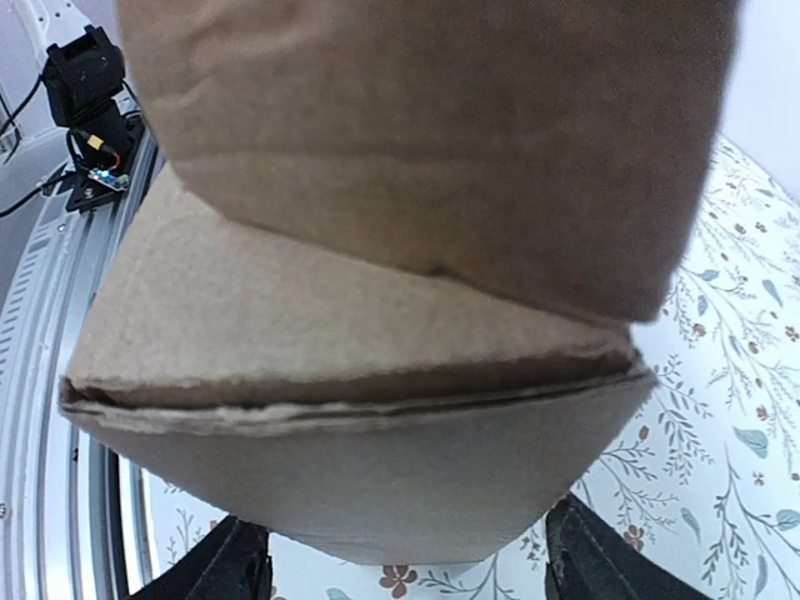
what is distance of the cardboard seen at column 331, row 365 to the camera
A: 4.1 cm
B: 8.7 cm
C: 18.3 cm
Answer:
A
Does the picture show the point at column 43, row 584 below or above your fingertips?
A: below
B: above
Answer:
A
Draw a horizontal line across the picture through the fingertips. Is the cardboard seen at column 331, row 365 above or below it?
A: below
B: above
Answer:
B
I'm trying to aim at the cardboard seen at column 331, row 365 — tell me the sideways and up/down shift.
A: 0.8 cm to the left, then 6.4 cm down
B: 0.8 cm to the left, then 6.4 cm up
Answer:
B
